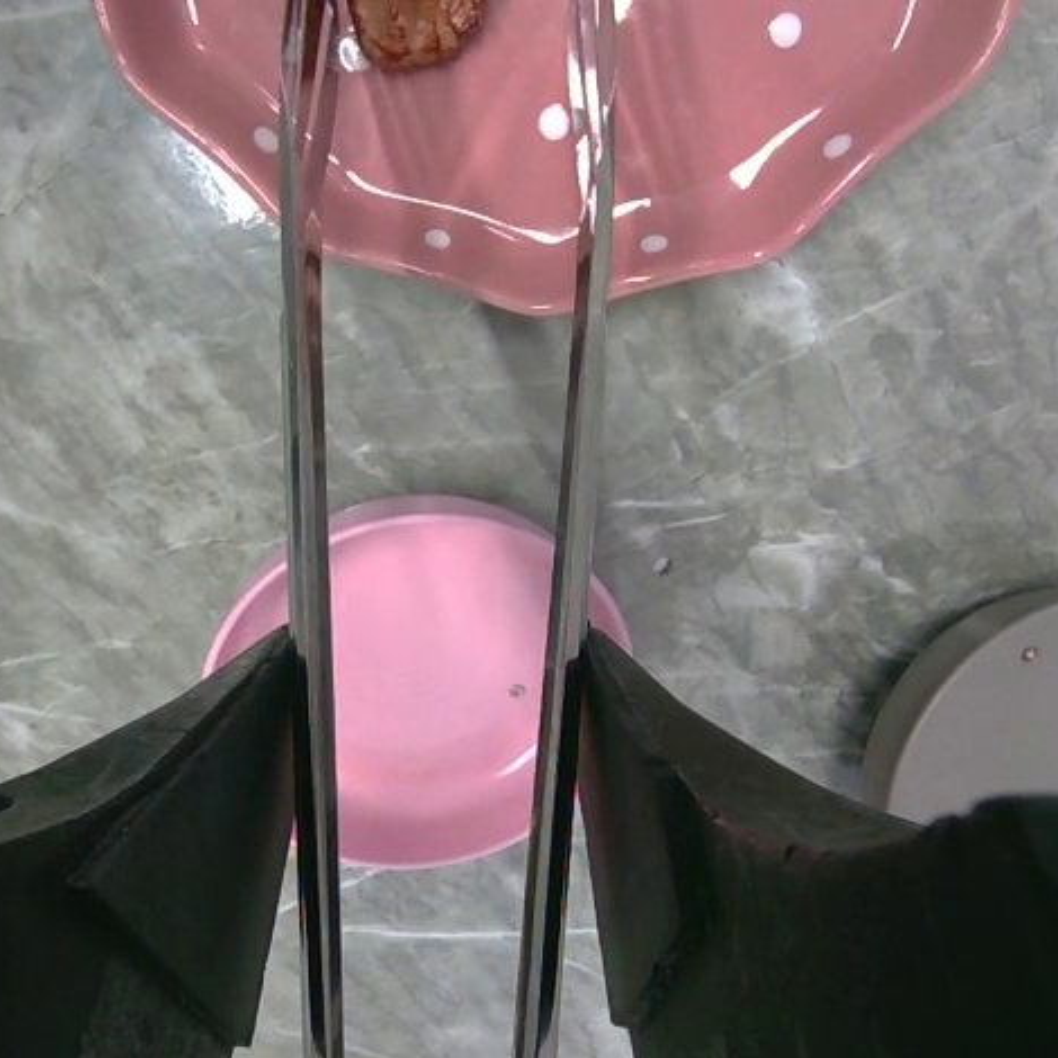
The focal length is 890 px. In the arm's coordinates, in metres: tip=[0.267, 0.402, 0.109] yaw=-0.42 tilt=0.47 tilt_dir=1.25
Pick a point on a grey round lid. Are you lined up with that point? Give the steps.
Grey round lid: at (1045, 696)
Where the gripper would land: (464, 503)
Gap right in the picture ~ 0.165 m
Gap up in the picture ~ -0.067 m
Picture right, in the arm's axes = (cos(yaw), sin(yaw)) = (cos(-0.42), sin(-0.42)) = (0.913, -0.408)
Picture up, in the arm's axes = (-sin(yaw), cos(yaw)) = (0.408, 0.913)
Move = gap right * picture right + gap up * picture up = 0.165 * (0.913, -0.408) + (-0.067) * (0.408, 0.913) = (0.123, -0.128) m
Target = tip + move = (0.267, 0.402) + (0.123, -0.128) = (0.390, 0.274) m
Distance to move = sqrt(0.123**2 + (-0.128)**2) = 0.178 m
Lined up (within 0.02 m)? 0.178 >= 0.02, so no
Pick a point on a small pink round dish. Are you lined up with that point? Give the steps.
Small pink round dish: at (440, 575)
Where the gripper would land: (464, 503)
Gap right in the picture ~ -0.008 m
Gap up in the picture ~ -0.027 m
Picture right, in the arm's axes = (cos(yaw), sin(yaw)) = (cos(-0.42), sin(-0.42)) = (0.913, -0.408)
Picture up, in the arm's axes = (-sin(yaw), cos(yaw)) = (0.408, 0.913)
Move = gap right * picture right + gap up * picture up = -0.008 * (0.913, -0.408) + (-0.027) * (0.408, 0.913) = (-0.018, -0.021) m
Target = tip + move = (0.267, 0.402) + (-0.018, -0.021) = (0.249, 0.381) m
Distance to move = sqrt((-0.018)**2 + (-0.021)**2) = 0.028 m
Lined up (within 0.02 m)? 0.028 >= 0.02, so no
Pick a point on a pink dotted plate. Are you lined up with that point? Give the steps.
Pink dotted plate: at (759, 106)
Where the gripper would land: (464, 503)
Gap right in the picture ~ 0.063 m
Gap up in the picture ~ 0.085 m
Picture right, in the arm's axes = (cos(yaw), sin(yaw)) = (cos(-0.42), sin(-0.42)) = (0.913, -0.408)
Picture up, in the arm's axes = (-sin(yaw), cos(yaw)) = (0.408, 0.913)
Move = gap right * picture right + gap up * picture up = 0.063 * (0.913, -0.408) + 0.085 * (0.408, 0.913) = (0.092, 0.052) m
Target = tip + move = (0.267, 0.402) + (0.092, 0.052) = (0.359, 0.454) m
Distance to move = sqrt(0.092**2 + 0.052**2) = 0.106 m
Lined up (within 0.02 m)? 0.106 >= 0.02, so no
